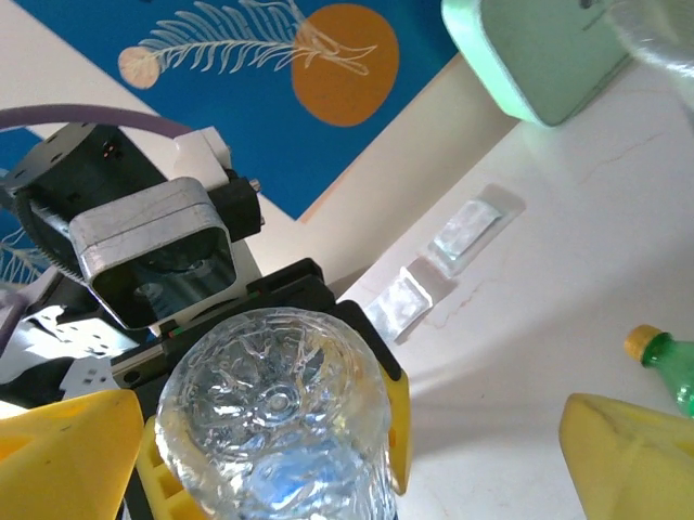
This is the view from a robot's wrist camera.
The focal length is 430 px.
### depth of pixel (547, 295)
45.6 cm

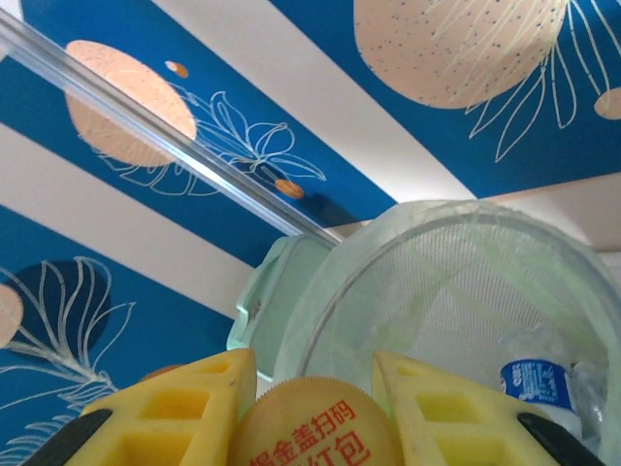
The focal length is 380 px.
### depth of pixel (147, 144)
68.5 cm

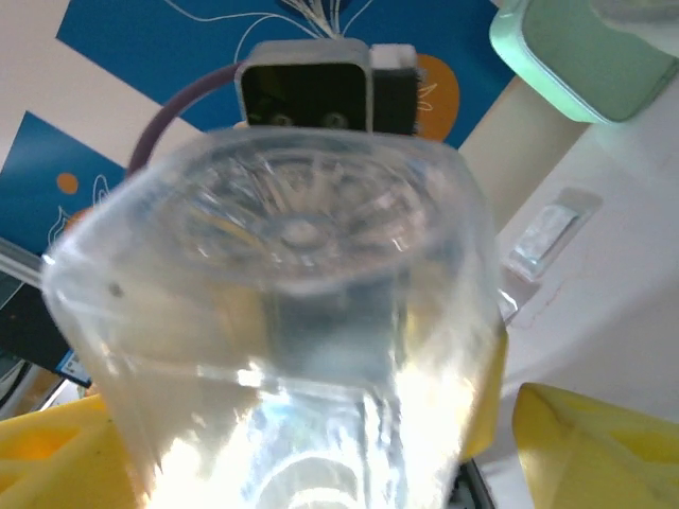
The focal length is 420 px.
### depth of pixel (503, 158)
71.5 cm

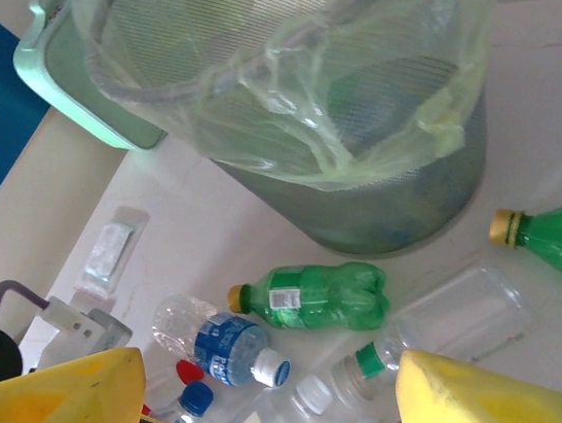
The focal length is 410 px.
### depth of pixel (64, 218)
70.9 cm

